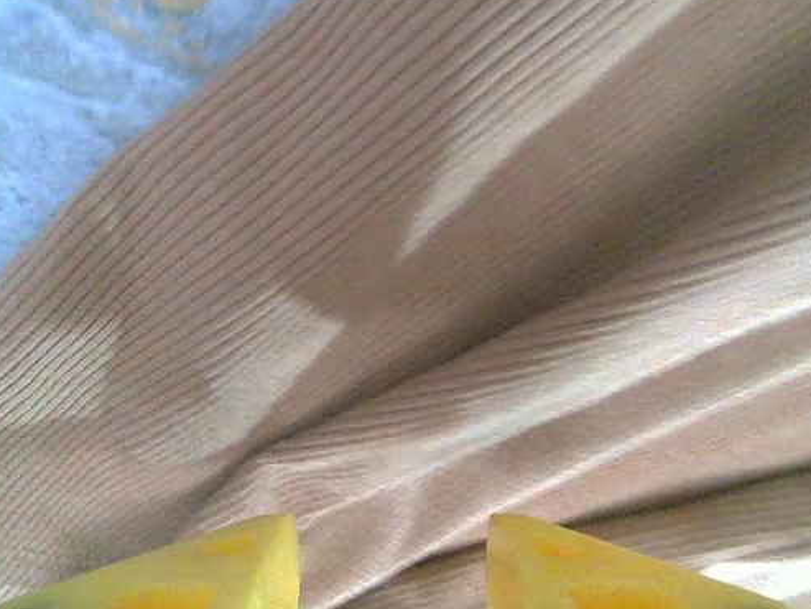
How far is it, along the gripper's heading, from the fingertips to the tan cloth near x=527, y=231 (centimeters)? Reply in plain English.
Answer: The tan cloth is 1.2cm ahead.
Across and up/down, how far is the tan cloth from where the TCP is pointing (centimeters)? Reply in plain English.
Answer: That's 1.7cm right and 4.4cm up.
